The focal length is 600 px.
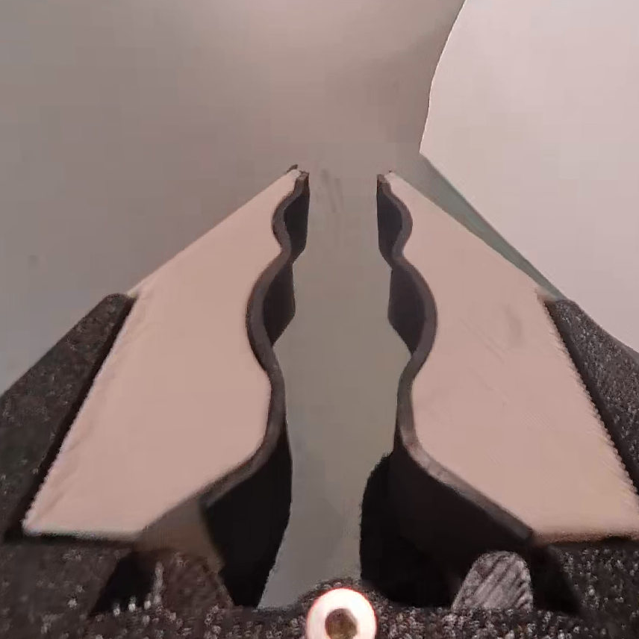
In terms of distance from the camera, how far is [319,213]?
207 millimetres

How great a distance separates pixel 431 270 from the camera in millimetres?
102

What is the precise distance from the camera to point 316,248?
0.20 meters

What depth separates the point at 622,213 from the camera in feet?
0.72

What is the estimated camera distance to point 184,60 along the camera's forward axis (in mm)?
210

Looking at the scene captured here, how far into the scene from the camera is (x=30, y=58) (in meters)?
0.20

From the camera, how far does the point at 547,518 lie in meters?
0.07

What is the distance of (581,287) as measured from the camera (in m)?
0.21
